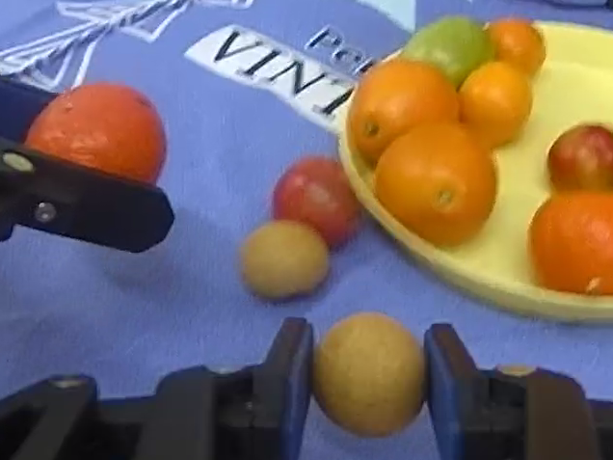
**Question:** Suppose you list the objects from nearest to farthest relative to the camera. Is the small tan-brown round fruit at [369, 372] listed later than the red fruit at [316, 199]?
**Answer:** no

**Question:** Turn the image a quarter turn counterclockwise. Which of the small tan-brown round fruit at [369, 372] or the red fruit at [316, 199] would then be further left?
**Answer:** the red fruit

